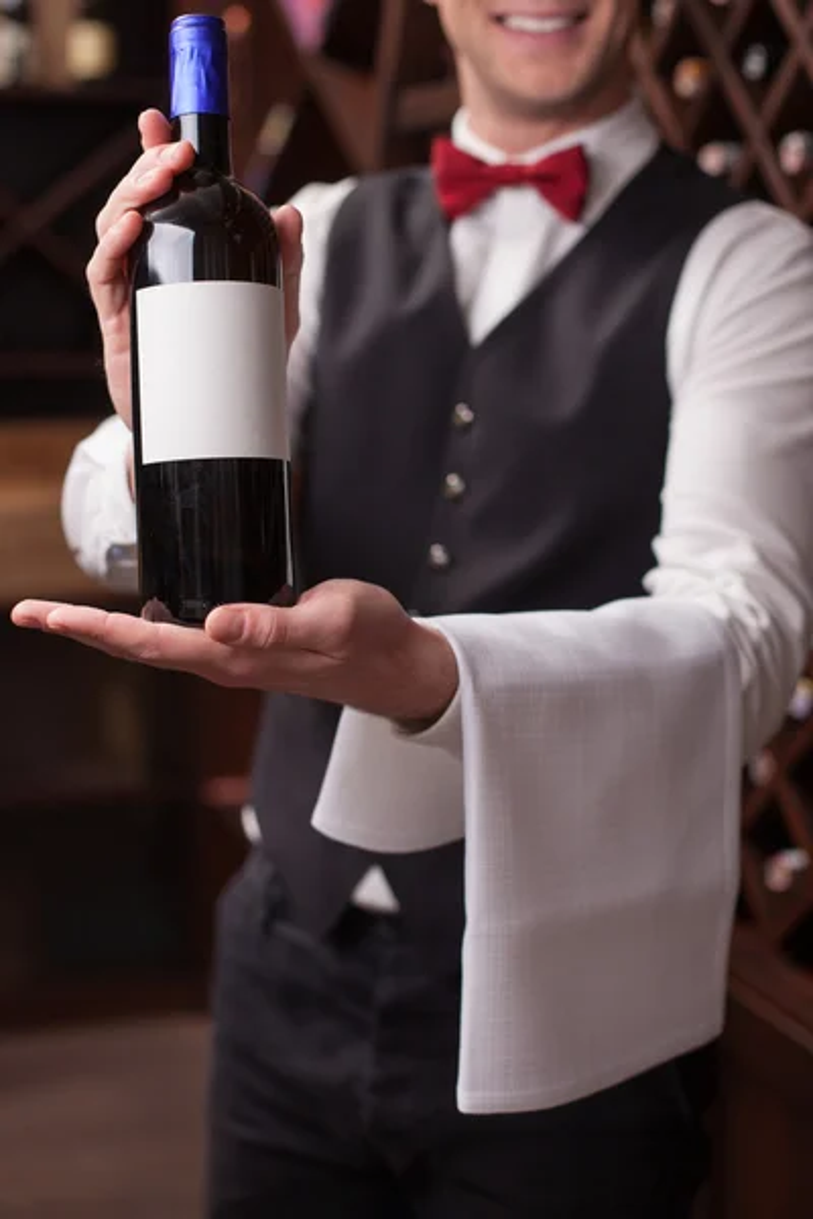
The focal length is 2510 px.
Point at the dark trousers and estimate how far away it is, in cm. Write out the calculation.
Location: (391, 1092)
Edges: (216, 1018), (688, 1205)
Size in the image = sqrt((688 - 216)^2 + (1205 - 1018)^2) = 508 px
Real size: about 35.8 cm
Depth = focal length * real size / size in the image = 2510 * 35.8 / 508 = 176.9 cm
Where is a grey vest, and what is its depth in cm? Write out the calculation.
Location: (505, 454)
Edges: (297, 917), (663, 149)
Size in the image = sqrt((663 - 297)^2 + (917 - 149)^2) = 851 px
Real size: about 59.9 cm
Depth = focal length * real size / size in the image = 2510 * 59.9 / 851 = 176.7 cm
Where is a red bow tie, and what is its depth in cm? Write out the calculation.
Location: (490, 177)
Edges: (433, 173), (586, 181)
Size in the image = sqrt((586 - 433)^2 + (181 - 173)^2) = 153 px
Real size: about 11.1 cm
Depth = focal length * real size / size in the image = 2510 * 11.1 / 153 = 182.1 cm
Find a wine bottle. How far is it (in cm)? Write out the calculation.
Location: (206, 368)
Edges: (194, 15), (212, 606)
Size in the image = sqrt((212 - 194)^2 + (606 - 15)^2) = 591 px
Real size: about 32.8 cm
Depth = focal length * real size / size in the image = 2510 * 32.8 / 591 = 139.3 cm
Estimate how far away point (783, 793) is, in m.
2.206
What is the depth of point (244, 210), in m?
1.413
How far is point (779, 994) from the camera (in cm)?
222.4
